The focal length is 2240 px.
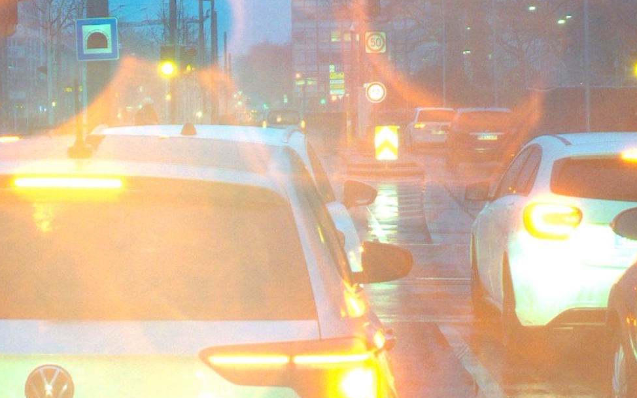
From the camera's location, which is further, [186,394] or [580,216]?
[580,216]

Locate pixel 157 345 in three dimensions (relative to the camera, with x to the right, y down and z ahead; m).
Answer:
(-0.37, 0.34, 5.20)

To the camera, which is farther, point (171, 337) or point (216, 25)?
point (216, 25)

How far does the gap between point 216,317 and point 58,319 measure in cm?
37

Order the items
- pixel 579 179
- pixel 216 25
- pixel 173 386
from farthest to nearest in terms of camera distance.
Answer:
1. pixel 216 25
2. pixel 579 179
3. pixel 173 386

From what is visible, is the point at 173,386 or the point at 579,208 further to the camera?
the point at 579,208

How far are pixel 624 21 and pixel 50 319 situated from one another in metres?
8.98

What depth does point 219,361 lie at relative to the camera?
5.15 metres

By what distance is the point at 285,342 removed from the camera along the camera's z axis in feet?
17.1

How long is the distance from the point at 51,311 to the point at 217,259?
40cm

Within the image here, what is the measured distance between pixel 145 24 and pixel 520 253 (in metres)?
18.4

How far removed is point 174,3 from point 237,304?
26.8 m

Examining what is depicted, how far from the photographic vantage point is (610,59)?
1376 cm

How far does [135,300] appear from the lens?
17.0 feet

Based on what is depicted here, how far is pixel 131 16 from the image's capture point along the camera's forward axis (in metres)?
31.7

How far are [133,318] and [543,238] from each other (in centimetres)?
891

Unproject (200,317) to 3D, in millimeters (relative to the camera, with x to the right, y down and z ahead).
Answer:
(-272, 273, 5188)

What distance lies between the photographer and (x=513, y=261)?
547 inches

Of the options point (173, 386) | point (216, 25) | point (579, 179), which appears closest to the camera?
point (173, 386)

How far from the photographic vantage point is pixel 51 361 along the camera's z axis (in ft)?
17.0

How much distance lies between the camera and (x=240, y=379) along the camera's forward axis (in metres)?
5.21

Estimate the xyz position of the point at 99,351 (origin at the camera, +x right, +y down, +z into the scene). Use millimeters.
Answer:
(-510, 353, 5238)

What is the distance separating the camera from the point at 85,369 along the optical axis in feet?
17.0
